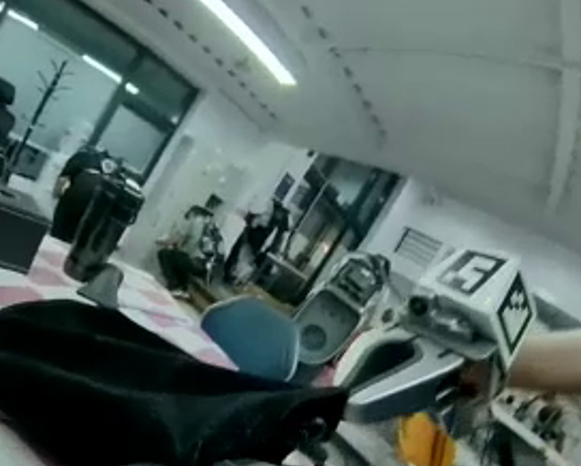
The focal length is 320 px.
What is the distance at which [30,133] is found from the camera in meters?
2.670

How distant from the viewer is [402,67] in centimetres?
268.1

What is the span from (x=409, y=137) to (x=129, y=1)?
342.7cm

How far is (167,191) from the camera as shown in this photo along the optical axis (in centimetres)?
393.4

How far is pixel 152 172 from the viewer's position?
13.381 ft

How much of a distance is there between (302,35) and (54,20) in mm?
2753

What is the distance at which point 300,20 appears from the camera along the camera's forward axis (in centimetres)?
266.5

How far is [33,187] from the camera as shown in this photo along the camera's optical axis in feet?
9.472

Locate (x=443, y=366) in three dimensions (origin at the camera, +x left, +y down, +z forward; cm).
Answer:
(-11.9, 9.4, 23.2)

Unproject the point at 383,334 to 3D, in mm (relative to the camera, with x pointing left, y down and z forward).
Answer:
(-89, 90, 297)

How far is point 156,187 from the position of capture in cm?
402.8

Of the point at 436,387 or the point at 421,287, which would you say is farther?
the point at 421,287

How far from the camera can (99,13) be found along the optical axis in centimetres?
318.1

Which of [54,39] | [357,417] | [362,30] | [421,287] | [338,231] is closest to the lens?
[357,417]

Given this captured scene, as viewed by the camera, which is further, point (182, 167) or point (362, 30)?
point (182, 167)

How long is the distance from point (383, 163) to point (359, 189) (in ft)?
5.006

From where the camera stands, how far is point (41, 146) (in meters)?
2.998

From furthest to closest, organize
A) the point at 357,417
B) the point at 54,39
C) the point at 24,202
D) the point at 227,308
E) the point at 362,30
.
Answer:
the point at 54,39
the point at 362,30
the point at 227,308
the point at 24,202
the point at 357,417

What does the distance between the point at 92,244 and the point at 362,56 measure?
2968 millimetres

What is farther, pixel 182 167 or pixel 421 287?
pixel 182 167

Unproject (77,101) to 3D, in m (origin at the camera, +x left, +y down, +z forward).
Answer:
(2.362, -1.678, 3.235)

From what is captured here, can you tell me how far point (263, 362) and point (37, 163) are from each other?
11.544ft

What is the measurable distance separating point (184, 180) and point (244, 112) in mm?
1424
